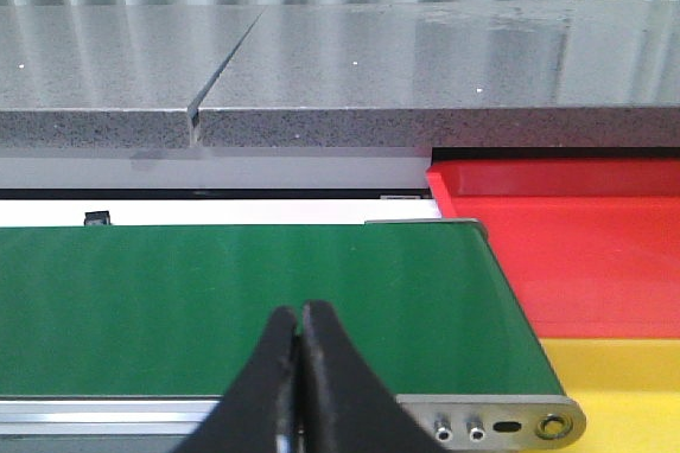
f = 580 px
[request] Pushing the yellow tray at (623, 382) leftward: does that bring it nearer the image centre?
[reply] Yes.
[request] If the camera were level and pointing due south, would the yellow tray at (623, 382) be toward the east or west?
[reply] West.
